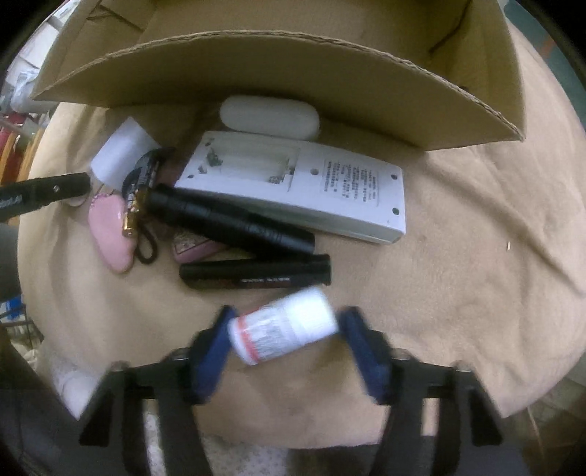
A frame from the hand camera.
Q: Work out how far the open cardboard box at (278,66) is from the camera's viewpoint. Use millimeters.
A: It's roughly 63mm from the lens.
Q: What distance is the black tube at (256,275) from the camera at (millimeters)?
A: Approximately 112mm.
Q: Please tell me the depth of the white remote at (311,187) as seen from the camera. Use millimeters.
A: The white remote at (311,187) sits about 104mm away.
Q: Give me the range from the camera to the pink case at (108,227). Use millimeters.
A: Somewhere near 105mm.
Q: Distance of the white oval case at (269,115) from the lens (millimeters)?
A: Roughly 99mm.
